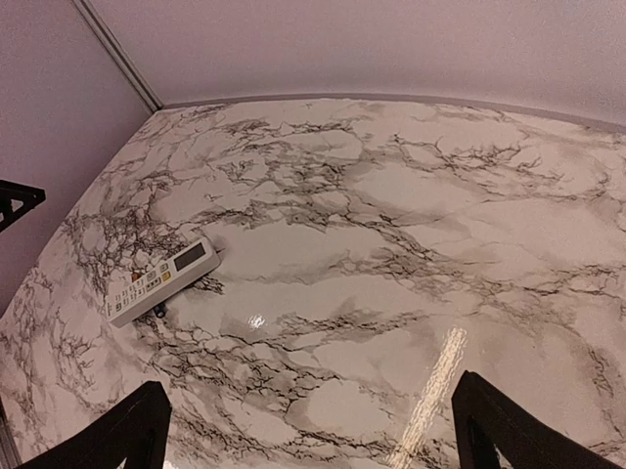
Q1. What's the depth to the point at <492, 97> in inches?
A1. 14.5 in.

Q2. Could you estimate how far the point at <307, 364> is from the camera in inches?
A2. 10.2 in.

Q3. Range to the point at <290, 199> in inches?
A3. 14.9 in.

